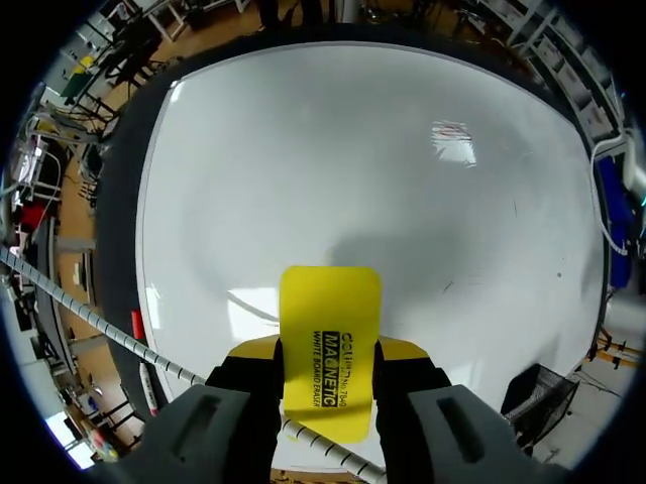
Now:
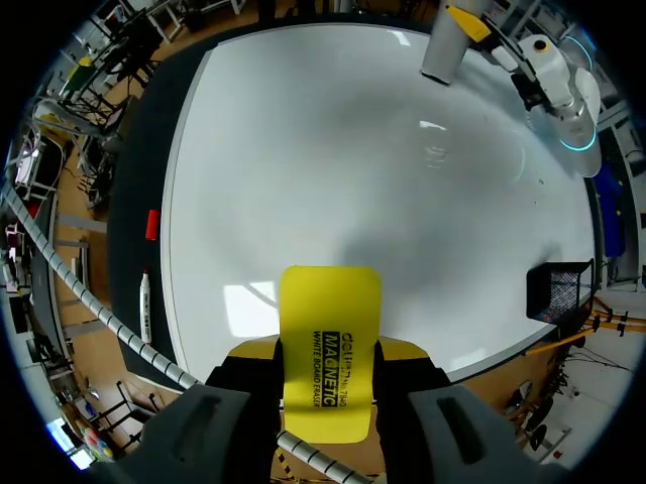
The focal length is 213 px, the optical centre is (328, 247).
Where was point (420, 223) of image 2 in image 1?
hidden
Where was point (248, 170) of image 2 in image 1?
[212, 303]
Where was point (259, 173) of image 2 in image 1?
[224, 310]
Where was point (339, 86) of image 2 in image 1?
[319, 172]
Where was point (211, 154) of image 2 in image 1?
[173, 270]
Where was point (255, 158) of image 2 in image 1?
[217, 290]
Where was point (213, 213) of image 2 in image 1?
[188, 338]
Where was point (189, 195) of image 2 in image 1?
[162, 311]
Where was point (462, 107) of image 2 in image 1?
[490, 192]
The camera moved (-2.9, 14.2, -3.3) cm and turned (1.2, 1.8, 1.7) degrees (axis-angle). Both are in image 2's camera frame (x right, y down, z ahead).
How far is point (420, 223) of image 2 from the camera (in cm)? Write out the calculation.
Same point in image 1: hidden, so can't triangulate
Estimated depth ≈ 20.1 cm
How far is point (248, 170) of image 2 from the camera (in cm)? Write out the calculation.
Same point in image 1: (212, 303)
Lens distortion: too large to triangulate
Estimated depth ≈ 20.5 cm
